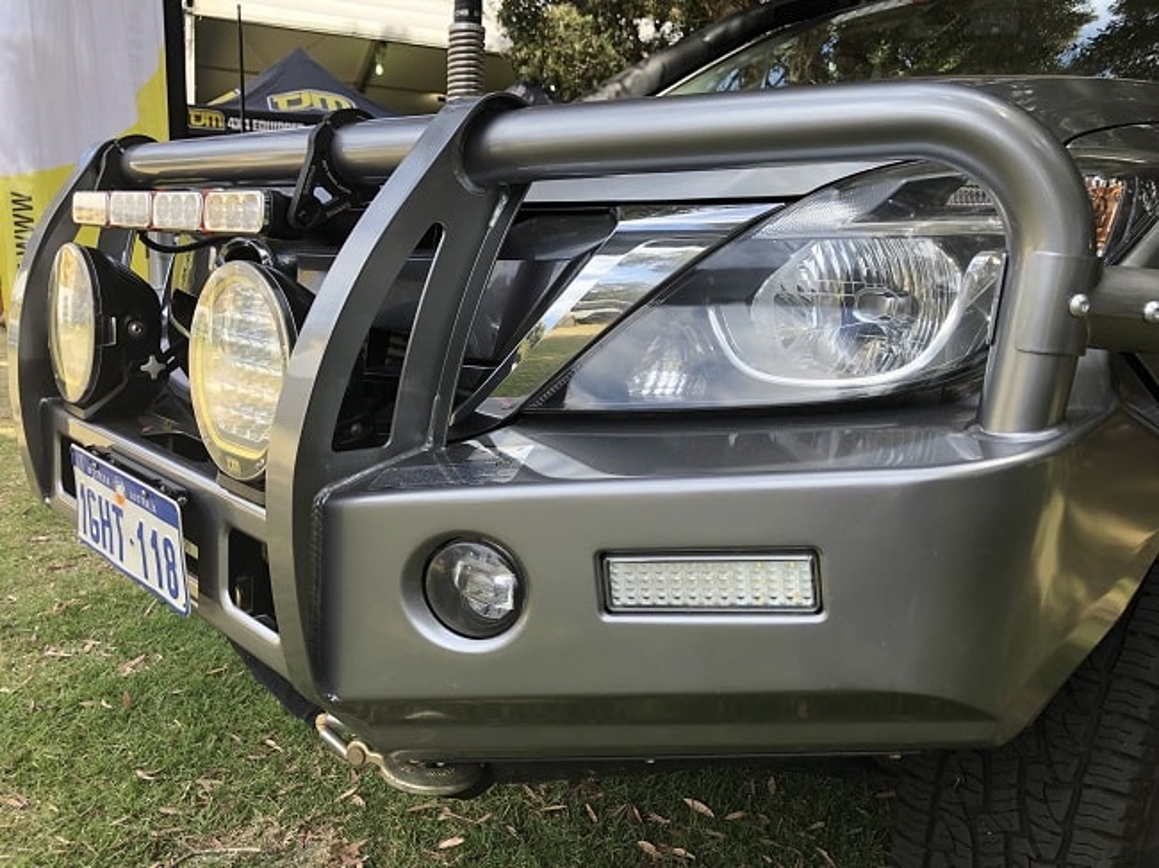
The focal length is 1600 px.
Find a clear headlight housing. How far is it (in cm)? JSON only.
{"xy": [813, 303], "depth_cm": 159.6}
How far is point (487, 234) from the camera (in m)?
1.601
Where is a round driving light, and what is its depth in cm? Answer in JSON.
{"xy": [239, 364], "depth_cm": 166.9}
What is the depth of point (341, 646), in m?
1.494
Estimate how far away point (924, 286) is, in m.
1.560
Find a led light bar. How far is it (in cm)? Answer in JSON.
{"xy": [712, 583], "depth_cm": 140.4}
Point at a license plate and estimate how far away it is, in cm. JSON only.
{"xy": [132, 528], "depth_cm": 184.4}
